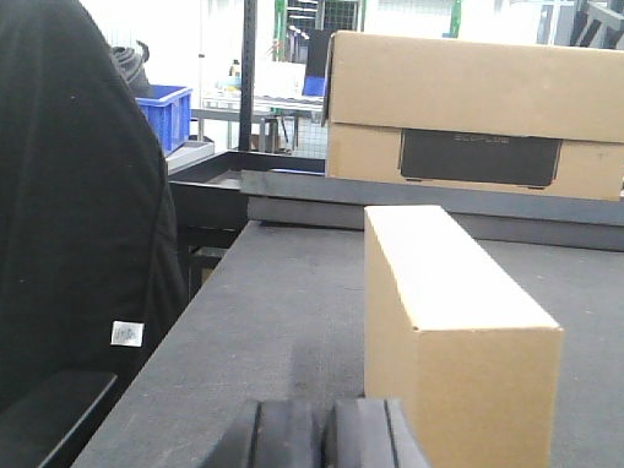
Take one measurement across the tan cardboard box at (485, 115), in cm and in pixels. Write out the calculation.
True size ≈ 21.0 cm
Endpoints: (480, 187), (490, 44)
Size in pixels = √((490 - 480)² + (187 - 44)²) = 143 px
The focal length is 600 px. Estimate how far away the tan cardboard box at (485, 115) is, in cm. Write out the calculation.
Distance from the camera = focal length · true size / size in pixels = 600 · 21.0 / 143 = 88.1 cm
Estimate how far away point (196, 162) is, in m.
1.647
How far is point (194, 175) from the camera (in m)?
1.625
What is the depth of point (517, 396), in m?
0.221
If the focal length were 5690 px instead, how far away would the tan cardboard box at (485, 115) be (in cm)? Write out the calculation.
Distance from the camera = focal length · true size / size in pixels = 5690 · 21.0 / 143 = 835.6 cm
